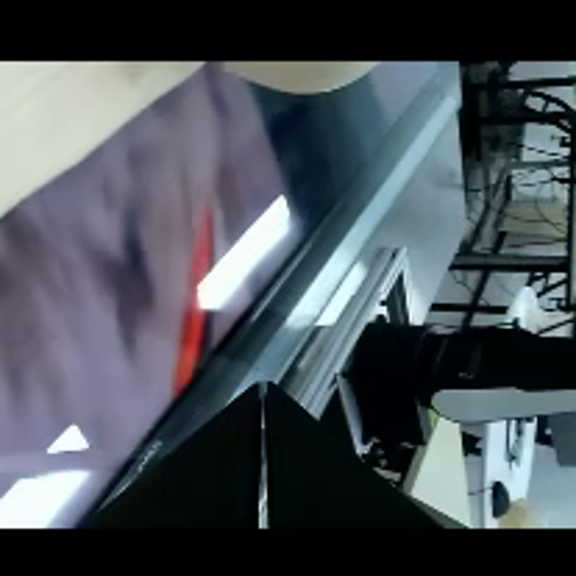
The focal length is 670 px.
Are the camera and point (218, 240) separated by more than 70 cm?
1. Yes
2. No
2. No
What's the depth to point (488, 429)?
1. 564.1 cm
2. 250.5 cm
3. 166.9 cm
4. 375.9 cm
3. 166.9 cm
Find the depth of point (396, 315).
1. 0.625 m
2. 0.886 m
2. 0.886 m
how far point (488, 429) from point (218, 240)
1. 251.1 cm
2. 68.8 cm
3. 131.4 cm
3. 131.4 cm
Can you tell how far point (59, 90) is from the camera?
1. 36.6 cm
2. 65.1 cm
1. 36.6 cm
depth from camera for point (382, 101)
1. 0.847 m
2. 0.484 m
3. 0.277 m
1. 0.847 m
